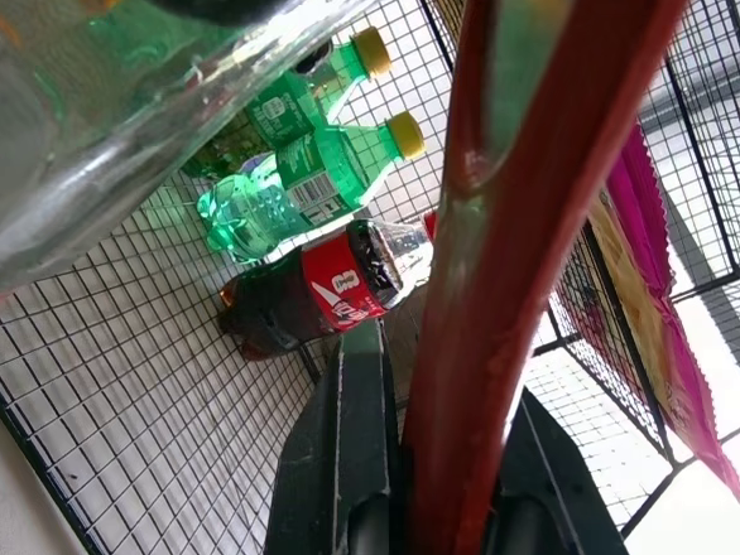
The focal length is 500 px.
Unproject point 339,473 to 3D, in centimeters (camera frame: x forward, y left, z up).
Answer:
(6.2, 0.4, -2.5)

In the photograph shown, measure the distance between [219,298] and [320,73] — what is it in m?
0.157

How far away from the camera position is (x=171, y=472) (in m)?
0.214

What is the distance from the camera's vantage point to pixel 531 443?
0.067 m

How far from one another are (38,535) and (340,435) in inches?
5.68

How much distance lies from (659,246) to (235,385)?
0.759ft

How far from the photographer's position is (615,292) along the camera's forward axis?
207mm

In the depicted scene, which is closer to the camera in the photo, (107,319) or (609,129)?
(609,129)

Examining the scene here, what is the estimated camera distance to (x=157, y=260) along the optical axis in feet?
0.888

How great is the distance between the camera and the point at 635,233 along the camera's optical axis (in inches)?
6.81

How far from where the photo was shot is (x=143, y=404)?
0.708ft

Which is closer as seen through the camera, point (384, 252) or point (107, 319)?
point (107, 319)

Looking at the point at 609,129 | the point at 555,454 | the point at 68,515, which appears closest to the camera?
the point at 609,129

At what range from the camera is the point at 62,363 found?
185 mm

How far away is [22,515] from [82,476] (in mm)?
24

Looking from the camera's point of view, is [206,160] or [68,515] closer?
[68,515]

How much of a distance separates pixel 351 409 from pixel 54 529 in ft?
0.481

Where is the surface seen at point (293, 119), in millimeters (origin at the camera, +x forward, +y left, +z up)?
(316, 49, 101)

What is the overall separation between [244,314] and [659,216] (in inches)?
8.59

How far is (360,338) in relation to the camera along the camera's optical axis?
8.9cm

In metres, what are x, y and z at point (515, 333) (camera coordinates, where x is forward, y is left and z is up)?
(0.050, -0.014, -0.006)

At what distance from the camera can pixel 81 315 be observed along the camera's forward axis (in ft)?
0.669

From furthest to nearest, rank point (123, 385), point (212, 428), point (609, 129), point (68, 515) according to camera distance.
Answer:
point (212, 428) → point (123, 385) → point (68, 515) → point (609, 129)
